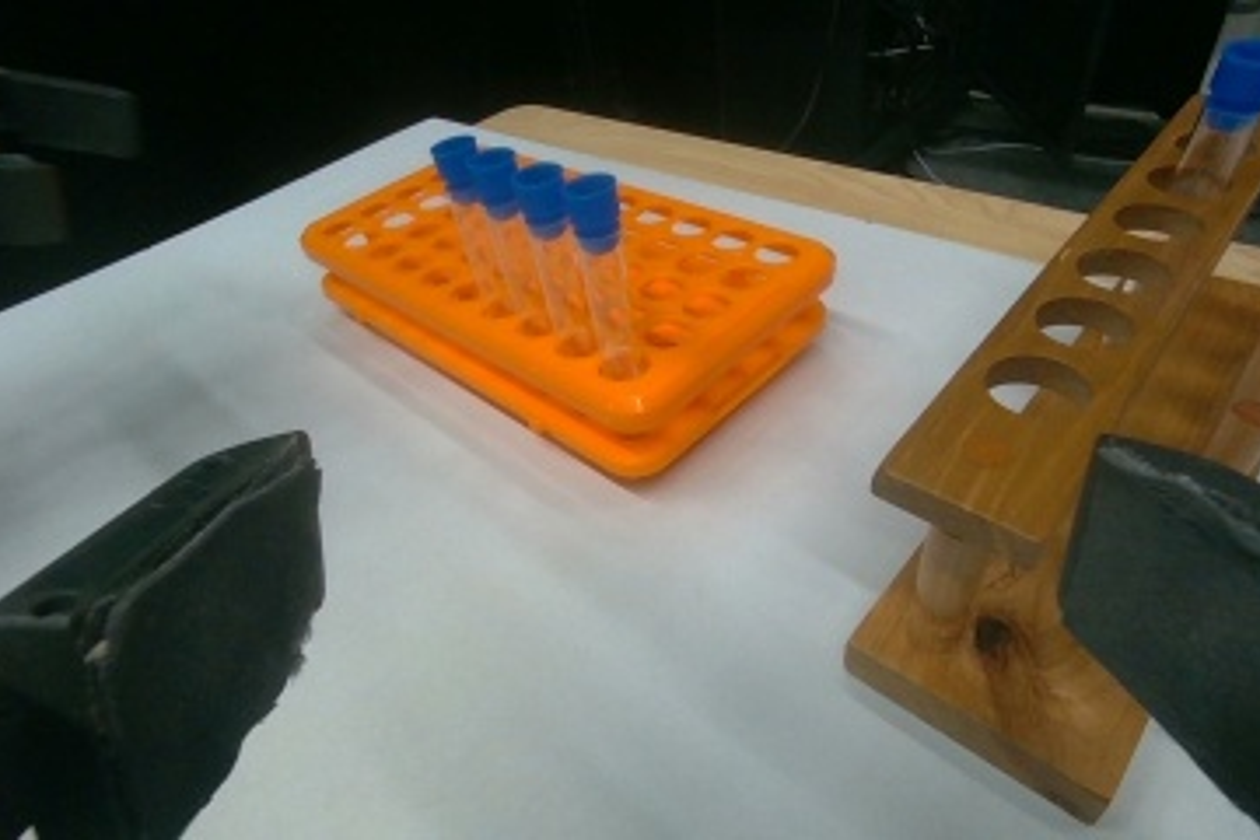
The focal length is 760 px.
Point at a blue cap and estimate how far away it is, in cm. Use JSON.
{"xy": [1254, 64], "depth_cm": 19.8}
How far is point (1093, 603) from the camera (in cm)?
8.4
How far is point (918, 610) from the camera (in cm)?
20.4
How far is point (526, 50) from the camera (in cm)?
154.2
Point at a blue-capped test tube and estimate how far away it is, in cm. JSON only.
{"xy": [593, 208], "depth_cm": 21.6}
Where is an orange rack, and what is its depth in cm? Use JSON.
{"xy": [729, 278], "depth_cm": 30.3}
